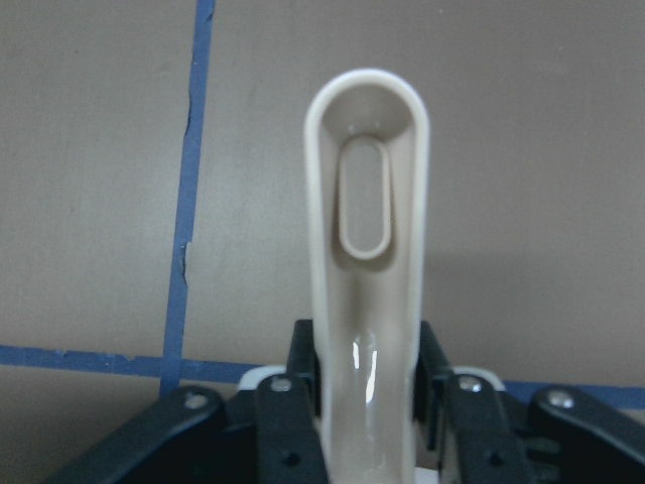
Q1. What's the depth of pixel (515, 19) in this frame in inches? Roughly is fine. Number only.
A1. 10

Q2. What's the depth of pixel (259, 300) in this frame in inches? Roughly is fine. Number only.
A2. 9

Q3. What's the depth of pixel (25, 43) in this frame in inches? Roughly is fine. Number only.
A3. 11

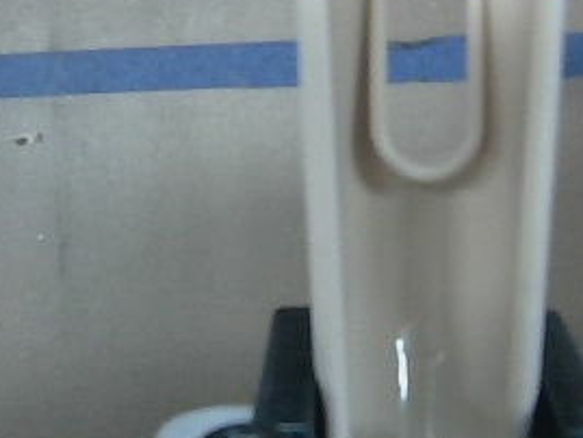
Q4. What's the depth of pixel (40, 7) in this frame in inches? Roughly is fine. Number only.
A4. 9

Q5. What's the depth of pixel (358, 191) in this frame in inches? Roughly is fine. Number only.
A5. 5

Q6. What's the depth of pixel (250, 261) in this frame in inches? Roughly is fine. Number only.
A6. 9

